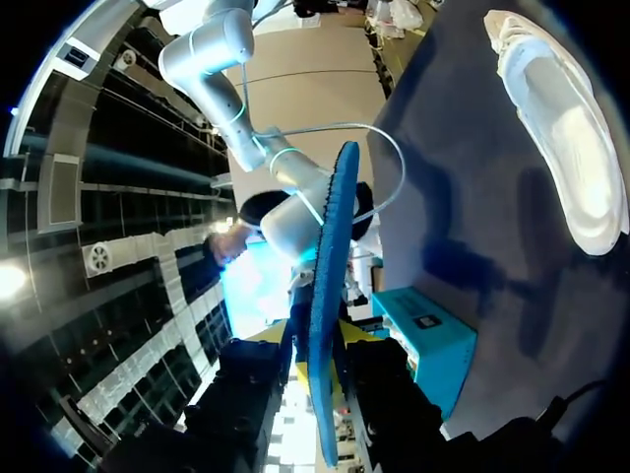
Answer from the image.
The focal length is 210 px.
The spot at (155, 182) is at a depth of 398 cm.
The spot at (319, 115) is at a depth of 190 cm.
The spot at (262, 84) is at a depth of 180 cm.
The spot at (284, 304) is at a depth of 148 cm.
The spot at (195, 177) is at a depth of 540 cm.
